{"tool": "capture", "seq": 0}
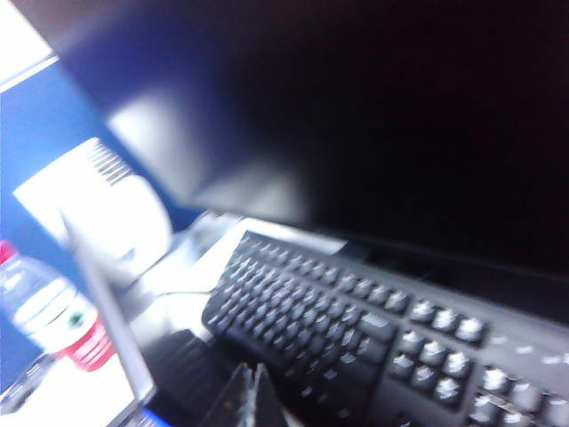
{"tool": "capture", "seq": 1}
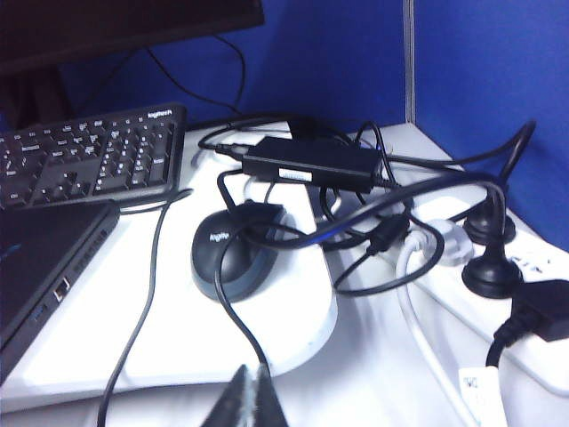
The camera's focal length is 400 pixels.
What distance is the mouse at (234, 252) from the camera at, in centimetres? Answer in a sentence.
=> I'd say 26.3 cm.
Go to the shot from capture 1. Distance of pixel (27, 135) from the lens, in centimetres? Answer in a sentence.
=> It's 49.2 cm away.
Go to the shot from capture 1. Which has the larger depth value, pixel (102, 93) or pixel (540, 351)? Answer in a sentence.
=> The more distant is pixel (102, 93).
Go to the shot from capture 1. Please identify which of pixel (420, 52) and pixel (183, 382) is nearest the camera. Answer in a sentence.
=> Pixel (183, 382) is closer.
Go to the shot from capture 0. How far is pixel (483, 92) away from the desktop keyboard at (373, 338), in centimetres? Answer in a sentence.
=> It comes to 24.6 cm.
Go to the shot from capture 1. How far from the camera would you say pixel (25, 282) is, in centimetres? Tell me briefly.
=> Looks like 27.7 cm.
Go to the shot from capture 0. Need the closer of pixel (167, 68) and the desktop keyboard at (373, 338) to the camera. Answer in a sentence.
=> Pixel (167, 68) is nearer.
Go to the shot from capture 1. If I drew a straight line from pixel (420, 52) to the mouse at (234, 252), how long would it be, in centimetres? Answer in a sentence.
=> I get 45.7 cm.
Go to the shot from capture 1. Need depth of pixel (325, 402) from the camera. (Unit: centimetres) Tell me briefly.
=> Somewhere near 25.3 cm.
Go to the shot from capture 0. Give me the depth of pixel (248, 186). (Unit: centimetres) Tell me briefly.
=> Maybe 35.9 cm.
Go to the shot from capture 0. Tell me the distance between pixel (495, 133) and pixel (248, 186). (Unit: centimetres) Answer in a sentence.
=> My estimate is 23.4 cm.
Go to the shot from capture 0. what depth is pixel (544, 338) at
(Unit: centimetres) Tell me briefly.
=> About 25.9 cm from the camera.
